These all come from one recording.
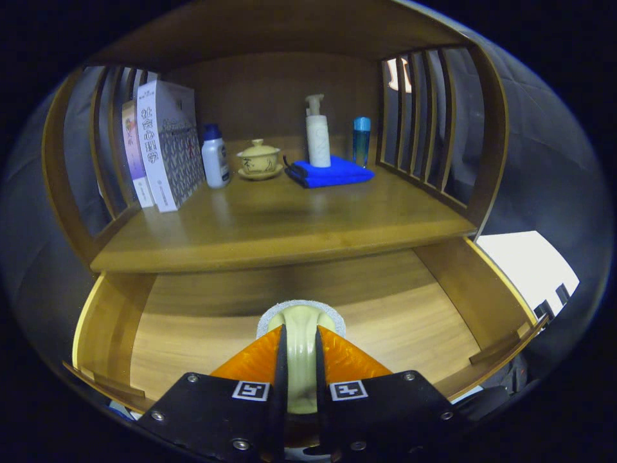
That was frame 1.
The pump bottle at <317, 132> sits 14in from the camera.
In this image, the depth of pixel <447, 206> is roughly 11in.
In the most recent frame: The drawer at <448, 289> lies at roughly 11in from the camera.
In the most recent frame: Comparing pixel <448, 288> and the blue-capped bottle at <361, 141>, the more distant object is the blue-capped bottle at <361, 141>.
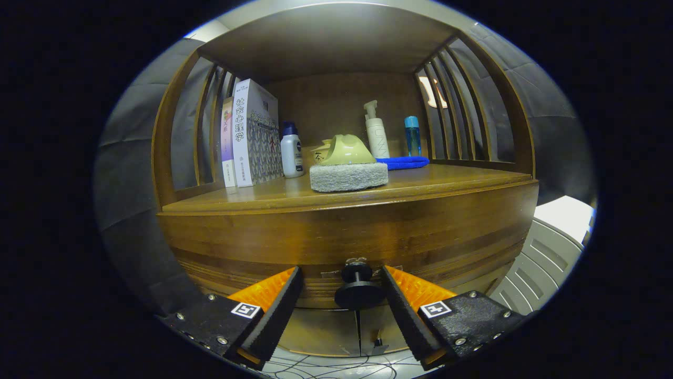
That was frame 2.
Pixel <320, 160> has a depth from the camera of 14in.
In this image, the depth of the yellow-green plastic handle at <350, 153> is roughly 6in.
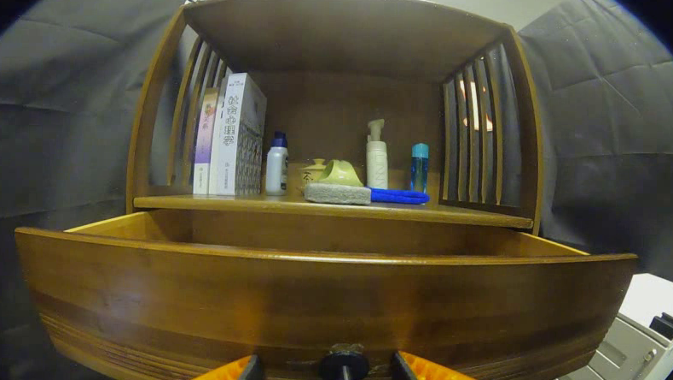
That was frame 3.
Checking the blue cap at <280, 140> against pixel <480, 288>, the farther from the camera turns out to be the blue cap at <280, 140>.
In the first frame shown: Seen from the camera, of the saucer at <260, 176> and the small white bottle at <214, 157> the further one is the saucer.
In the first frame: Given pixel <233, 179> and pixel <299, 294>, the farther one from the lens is pixel <233, 179>.
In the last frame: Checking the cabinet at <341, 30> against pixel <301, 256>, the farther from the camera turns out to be the cabinet at <341, 30>.
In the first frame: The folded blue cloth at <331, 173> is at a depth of 14in.
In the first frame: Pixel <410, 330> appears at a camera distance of 9in.
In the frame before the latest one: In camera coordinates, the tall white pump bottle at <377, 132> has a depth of 15in.
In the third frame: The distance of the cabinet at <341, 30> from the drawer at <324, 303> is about 21in.
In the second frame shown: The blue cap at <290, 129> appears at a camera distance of 13in.
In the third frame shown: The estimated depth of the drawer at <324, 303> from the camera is 5in.
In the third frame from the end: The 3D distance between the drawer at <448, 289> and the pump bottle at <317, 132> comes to 16in.
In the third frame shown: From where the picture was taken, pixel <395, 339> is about 5in away.
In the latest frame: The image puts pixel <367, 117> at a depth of 26in.
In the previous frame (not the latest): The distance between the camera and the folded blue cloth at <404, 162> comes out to 12in.
